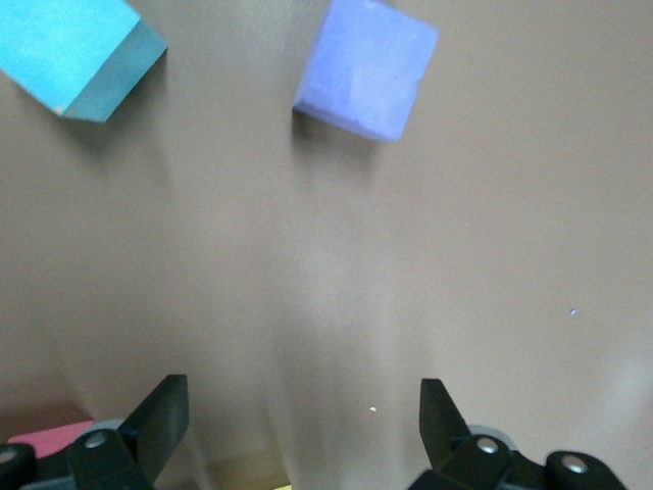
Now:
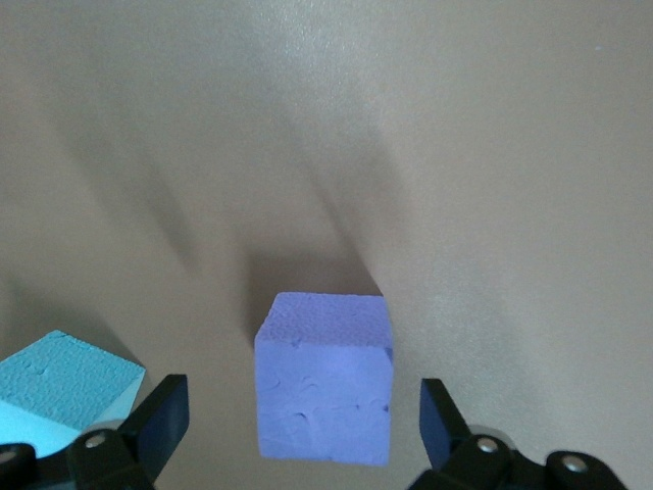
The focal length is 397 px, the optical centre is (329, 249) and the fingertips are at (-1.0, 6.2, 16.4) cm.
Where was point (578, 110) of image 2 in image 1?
out of view
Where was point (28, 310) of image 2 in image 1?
out of view
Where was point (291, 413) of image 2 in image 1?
[342, 68]
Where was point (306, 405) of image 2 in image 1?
[357, 64]
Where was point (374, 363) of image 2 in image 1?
[423, 40]
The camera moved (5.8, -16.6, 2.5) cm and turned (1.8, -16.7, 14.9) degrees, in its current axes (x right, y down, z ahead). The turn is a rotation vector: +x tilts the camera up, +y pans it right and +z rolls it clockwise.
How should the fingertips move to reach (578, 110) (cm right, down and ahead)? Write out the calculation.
Same point in image 1: out of view, so can't triangulate
Estimated depth ≈ 19.2 cm
Right of the camera ≈ 12.2 cm
Down from the camera ≈ -6.8 cm
From the fingertips = (right, down, depth) − fingertips = (12.2, -6.8, 19.2) − (-1.0, 6.2, 16.4) = (13.2, -13.0, 2.8) cm
Is that point where the fingertips would close? no
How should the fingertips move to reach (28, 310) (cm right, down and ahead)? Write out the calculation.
Same point in image 1: out of view, so can't triangulate
Estimated depth ≈ 23.5 cm
Right of the camera ≈ -18.1 cm
Down from the camera ≈ 3.7 cm
From the fingertips = (right, down, depth) − fingertips = (-18.1, 3.7, 23.5) − (-1.0, 6.2, 16.4) = (-17.1, -2.5, 7.1) cm
Is that point where the fingertips would close? no
